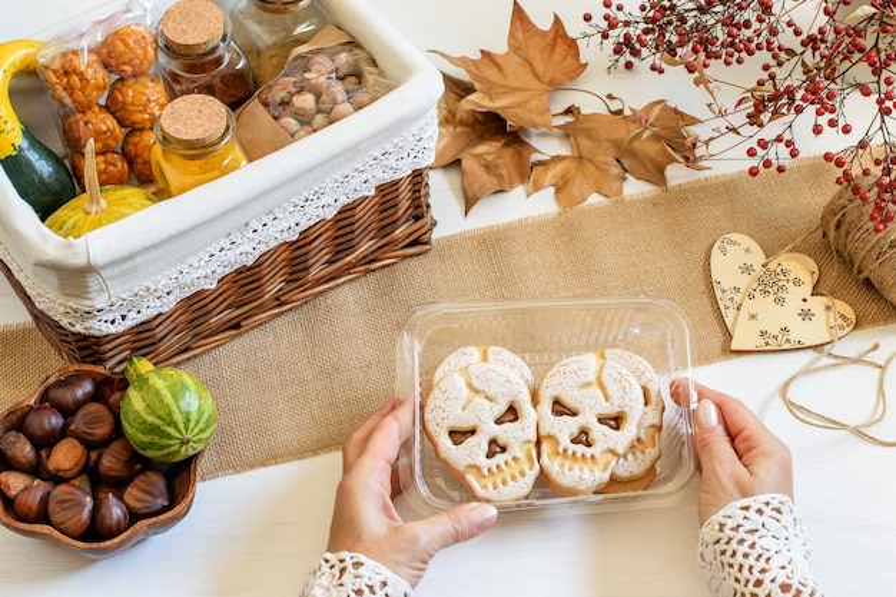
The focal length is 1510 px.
The span of the green striped gourd at (166, 411) from edge to edge is 0.071 metres.
The true width of the clear plastic container is 0.205 metres.
The breadth of the skull-shaped cookie at (484, 430) is about 0.070 metres.
